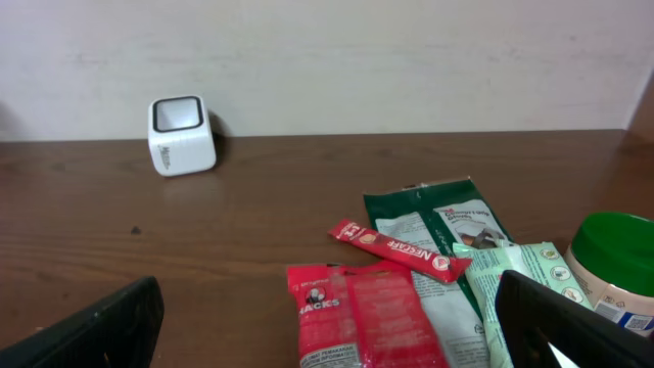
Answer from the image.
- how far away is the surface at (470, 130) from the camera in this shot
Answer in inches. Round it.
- Its depth is about 24 in.
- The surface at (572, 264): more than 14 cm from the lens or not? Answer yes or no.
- yes
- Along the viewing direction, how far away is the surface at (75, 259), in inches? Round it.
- That's 14 in.
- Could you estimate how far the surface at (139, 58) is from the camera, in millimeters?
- Maybe 548 mm.
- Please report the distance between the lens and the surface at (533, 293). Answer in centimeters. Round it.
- I'd say 8 cm.
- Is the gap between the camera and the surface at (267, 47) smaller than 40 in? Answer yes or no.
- yes
